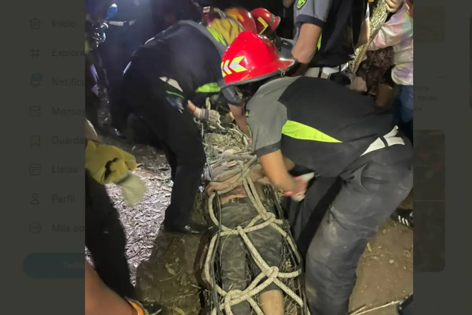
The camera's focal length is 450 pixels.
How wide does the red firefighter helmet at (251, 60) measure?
Around 0.24 meters.

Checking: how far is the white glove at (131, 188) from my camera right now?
Around 2.23 meters.

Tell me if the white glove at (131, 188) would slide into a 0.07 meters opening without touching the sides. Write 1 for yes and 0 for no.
0

